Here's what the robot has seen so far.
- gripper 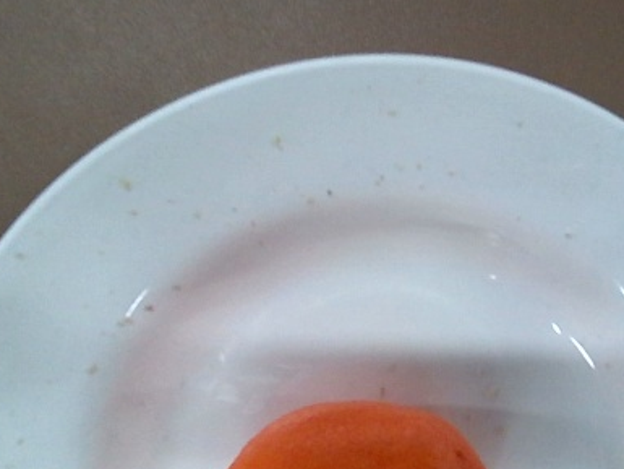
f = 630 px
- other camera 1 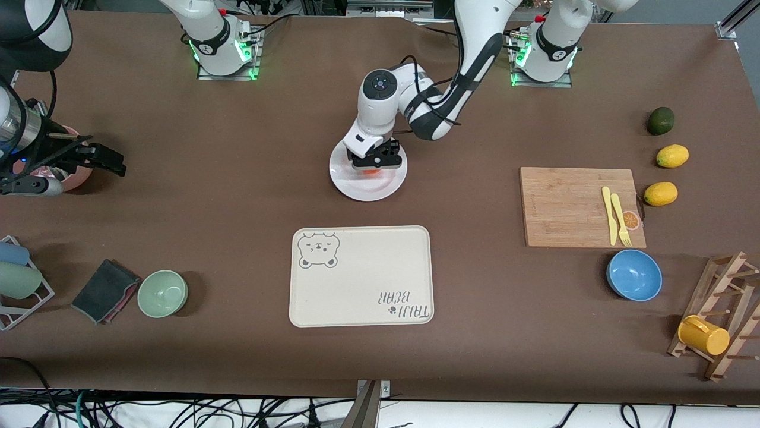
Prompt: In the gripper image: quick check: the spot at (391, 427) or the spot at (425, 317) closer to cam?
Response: spot at (391, 427)

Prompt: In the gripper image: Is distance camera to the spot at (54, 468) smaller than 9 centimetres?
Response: no

